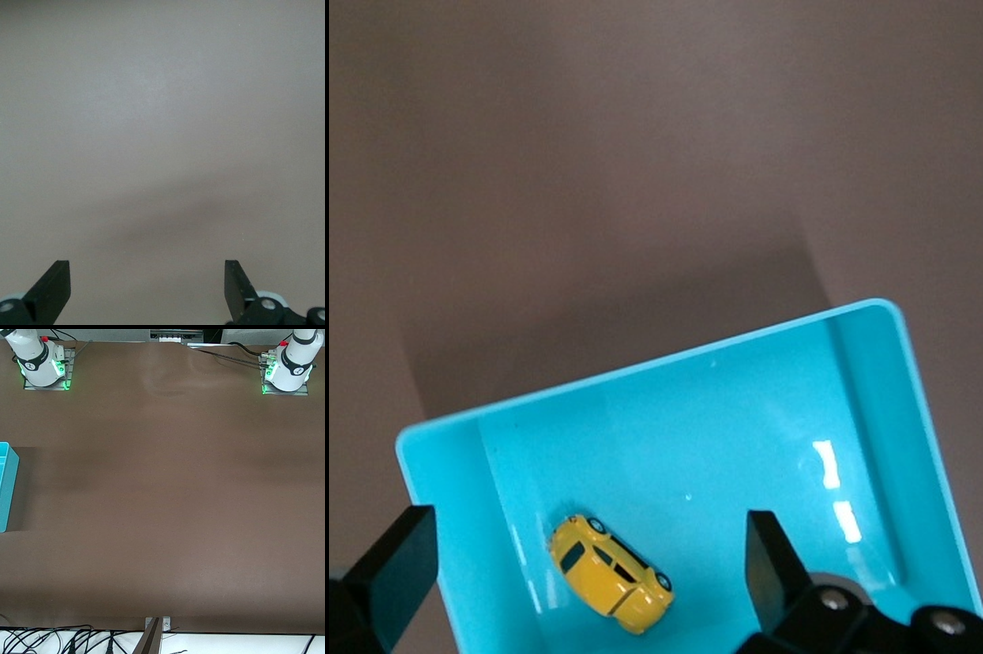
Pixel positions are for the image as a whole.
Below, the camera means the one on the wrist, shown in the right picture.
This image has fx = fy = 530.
(1) Please, the length of the yellow beetle car at x=610, y=574?
1. 266 mm
2. 167 mm
3. 105 mm
Solution: 3. 105 mm
(2) Planning a pinch grasp on the yellow beetle car at x=610, y=574: how wide is it?
1. 50 mm
2. 78 mm
3. 20 mm
4. 32 mm
Solution: 1. 50 mm
